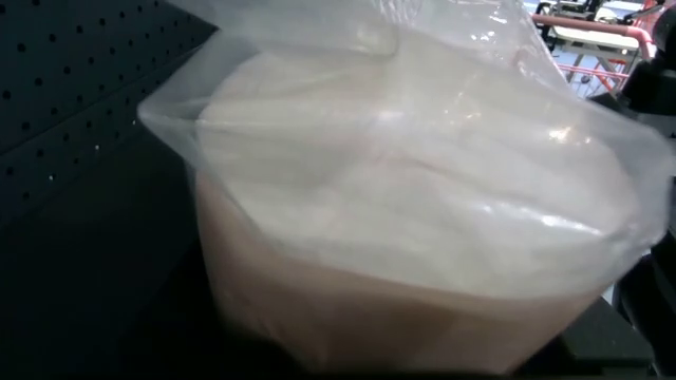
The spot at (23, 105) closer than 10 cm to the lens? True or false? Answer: false
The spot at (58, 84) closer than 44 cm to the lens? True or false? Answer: true
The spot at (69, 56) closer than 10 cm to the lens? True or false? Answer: false
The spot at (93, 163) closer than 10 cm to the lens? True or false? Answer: false
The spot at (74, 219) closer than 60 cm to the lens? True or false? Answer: true
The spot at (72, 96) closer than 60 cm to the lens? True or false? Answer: true
